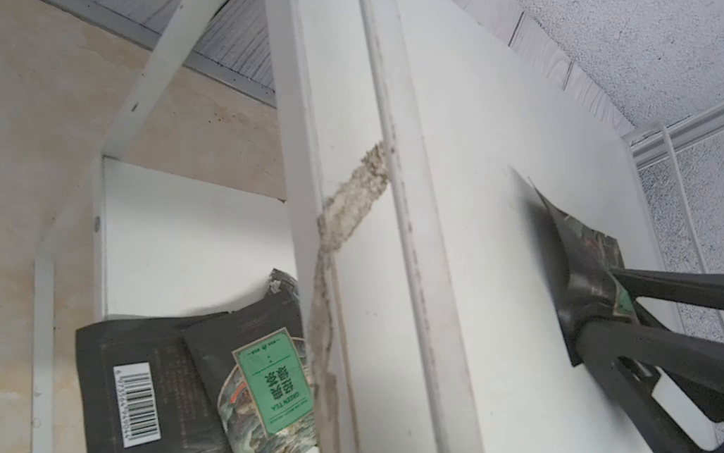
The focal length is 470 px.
What's the camera's distance to the surface at (706,6)? I need it in cm. Close to 56.8 cm.
Need depth of the surface at (583,172) from the camera. I need it in cm. Depth: 23.7 cm.
Distance of the surface at (329,189) from the lens? I need it in cm. I'd estimate 11.6 cm.
Estimate the true distance between the surface at (701,237) and the surface at (0,329). I need it in cm. The distance is about 88.4 cm.
